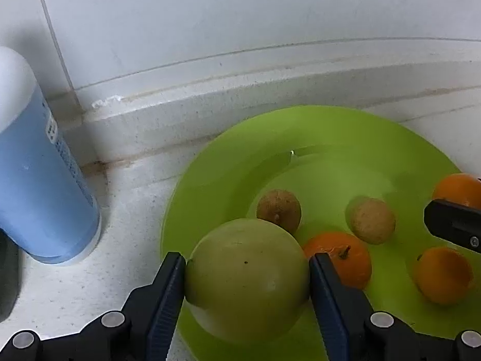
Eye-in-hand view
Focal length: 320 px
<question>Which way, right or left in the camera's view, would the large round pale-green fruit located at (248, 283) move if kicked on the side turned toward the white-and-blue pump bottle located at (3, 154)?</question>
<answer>right</answer>
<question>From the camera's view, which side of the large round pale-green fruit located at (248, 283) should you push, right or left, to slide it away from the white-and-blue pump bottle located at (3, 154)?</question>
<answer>left</answer>
